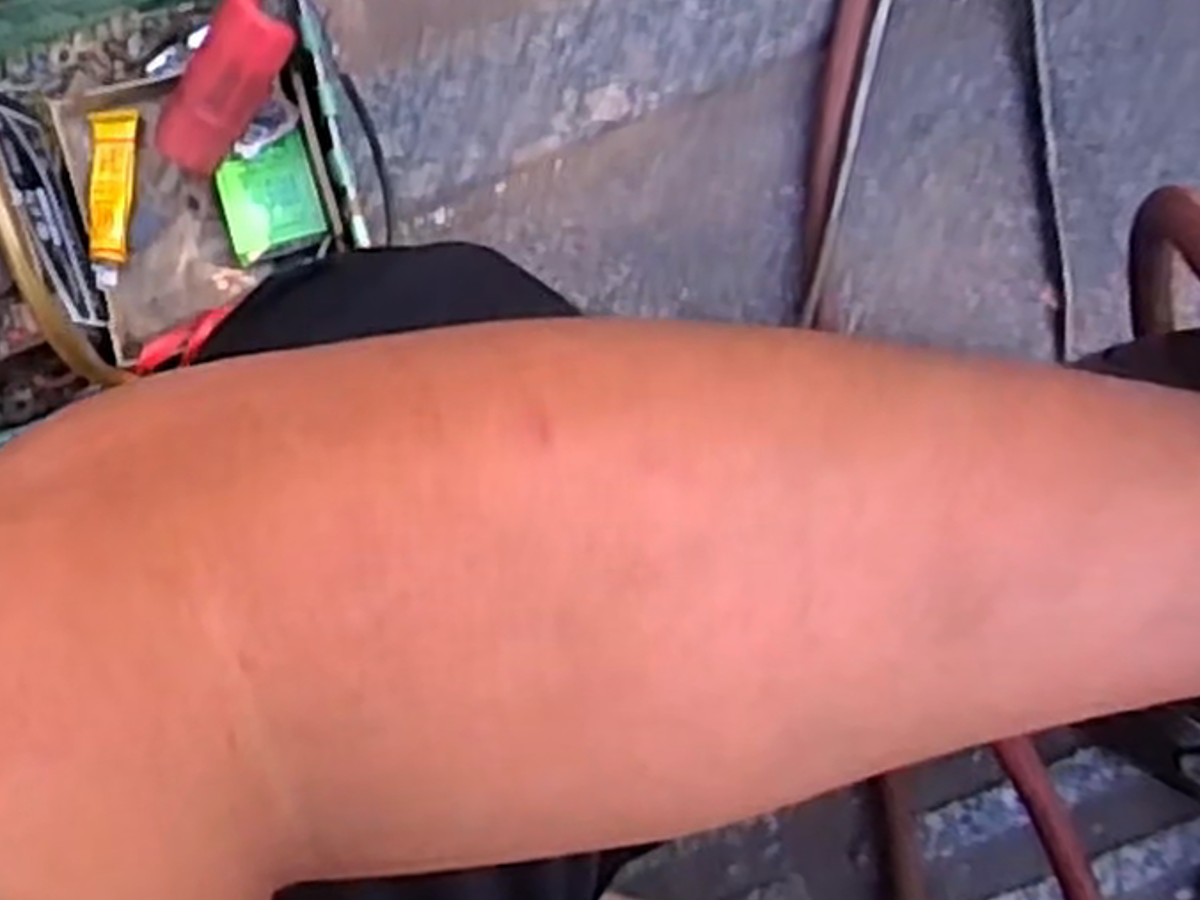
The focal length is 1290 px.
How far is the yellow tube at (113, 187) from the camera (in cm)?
73.1
